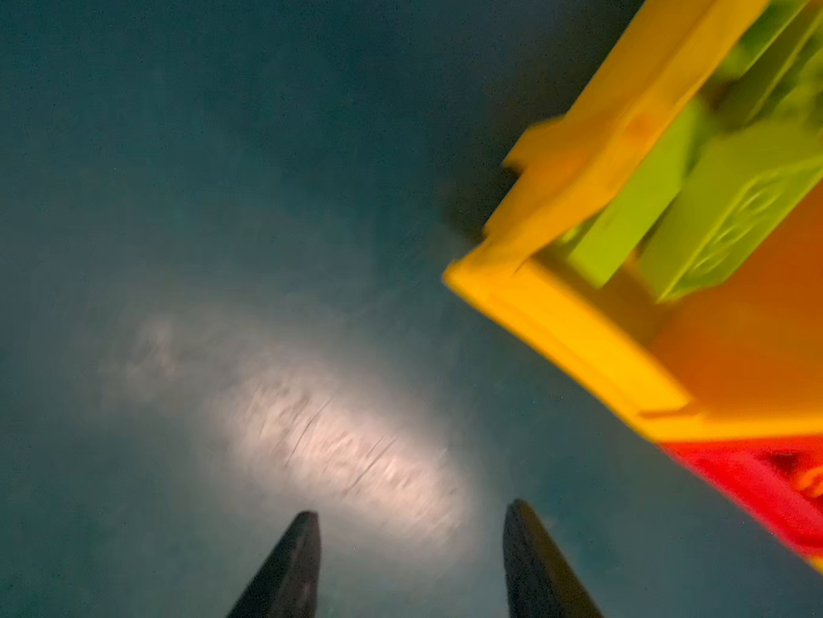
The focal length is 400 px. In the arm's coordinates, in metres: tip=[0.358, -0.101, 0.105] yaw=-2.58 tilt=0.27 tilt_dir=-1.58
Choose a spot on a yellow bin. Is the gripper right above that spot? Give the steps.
Yellow bin: pixel (782, 352)
Where the gripper would land: (373, 352)
Gap right in the picture ≈ 0.141 m
Gap up in the picture ≈ 0.017 m
Picture right, in the arm's axes = (cos(yaw), sin(yaw)) = (cos(-2.58), sin(-2.58)) = (-0.846, -0.533)
Picture up, in the arm's axes = (-sin(yaw), cos(yaw)) = (0.533, -0.846)
Move = gap right × picture right + gap up × picture up = 0.141 × (-0.846, -0.533) + 0.017 × (0.533, -0.846) = (-0.110, -0.090) m
Goal = tip + move = (0.358, -0.101) + (-0.110, -0.090) = (0.248, -0.191) m
Length of the move = √((-0.110)² + (-0.090)²) = 0.142 m
Lined up (within 0.02 m)? 0.142 ≥ 0.02, so no
